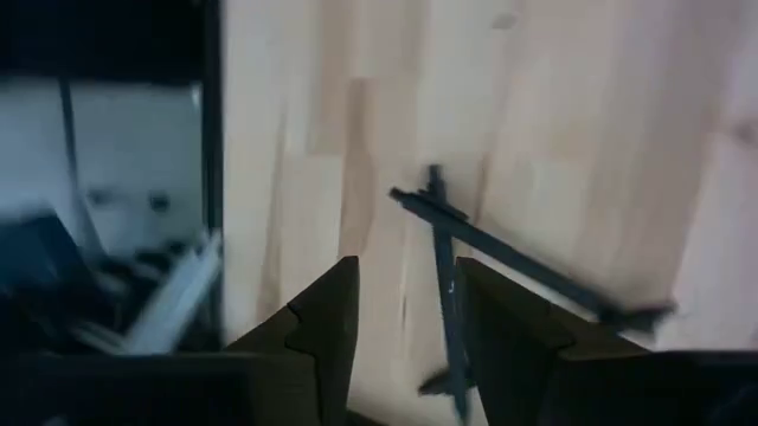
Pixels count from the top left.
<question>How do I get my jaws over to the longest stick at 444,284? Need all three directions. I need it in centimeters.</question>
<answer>right: 2.8cm / down: 6.2cm / forward: 9.7cm</answer>
